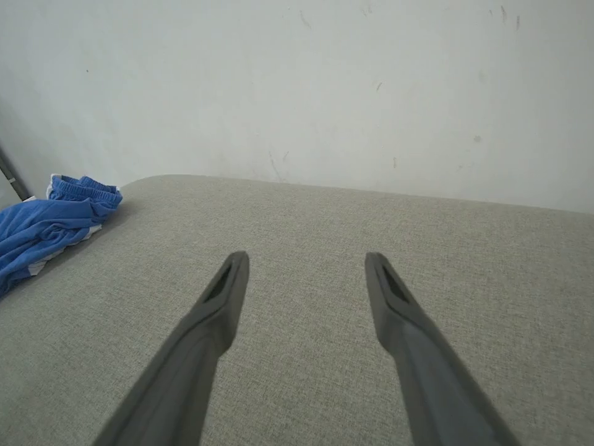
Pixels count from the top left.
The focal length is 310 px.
### Give me the direct distance from the spot at pixel (72, 315) to the spot at pixel (509, 242).
A. 267 millimetres
B. 168 millimetres
C. 426 millimetres
C

### From this vantage point, how far off is the spot at pixel (75, 210)?
A. 191 millimetres
B. 826 millimetres
C. 397 millimetres
C

### Work out which of the spot at pixel (291, 323) and the spot at pixel (72, 315) is closer to the camera.
A. the spot at pixel (291, 323)
B. the spot at pixel (72, 315)
A

### Can you tell if the spot at pixel (342, 335) is closer to the camera than the spot at pixel (509, 242)?
A. Yes
B. No
A

### what depth is the spot at pixel (456, 157) at
A. 4911 millimetres
B. 471 millimetres
C. 2248 millimetres
D. 1029 millimetres
B

### Depth to the spot at pixel (589, 285), please.
A. 624 millimetres
B. 227 millimetres
C. 376 millimetres
D. 137 millimetres
B

